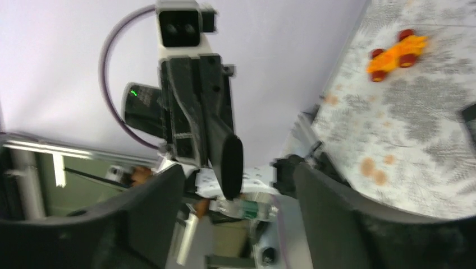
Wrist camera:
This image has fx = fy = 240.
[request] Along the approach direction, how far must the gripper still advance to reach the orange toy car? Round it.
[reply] 0.29 metres
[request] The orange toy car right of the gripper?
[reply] Yep
